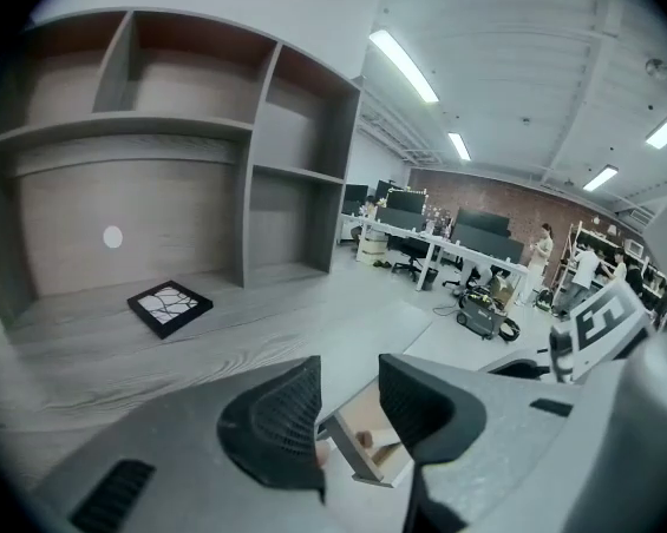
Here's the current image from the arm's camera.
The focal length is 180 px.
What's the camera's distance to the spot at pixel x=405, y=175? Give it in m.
4.830 m
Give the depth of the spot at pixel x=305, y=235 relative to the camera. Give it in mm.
608 mm
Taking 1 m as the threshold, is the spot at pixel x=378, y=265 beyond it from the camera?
Yes
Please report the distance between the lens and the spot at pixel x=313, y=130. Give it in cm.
47.5 cm
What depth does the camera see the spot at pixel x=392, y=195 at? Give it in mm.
2564 mm
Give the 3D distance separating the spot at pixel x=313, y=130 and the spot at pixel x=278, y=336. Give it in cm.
57.0 cm
